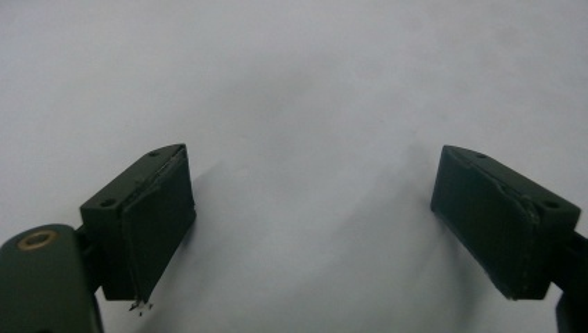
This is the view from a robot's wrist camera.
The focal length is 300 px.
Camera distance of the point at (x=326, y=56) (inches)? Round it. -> Estimated at 5 in.
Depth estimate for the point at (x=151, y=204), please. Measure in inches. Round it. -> The depth is 3 in.
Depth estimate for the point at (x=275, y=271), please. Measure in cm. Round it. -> The camera is 10 cm from the point at (x=275, y=271).
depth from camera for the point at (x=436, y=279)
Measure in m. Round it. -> Approximately 0.09 m.
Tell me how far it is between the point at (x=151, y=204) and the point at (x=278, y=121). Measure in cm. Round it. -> Roughly 6 cm.
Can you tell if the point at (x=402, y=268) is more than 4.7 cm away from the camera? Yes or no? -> yes
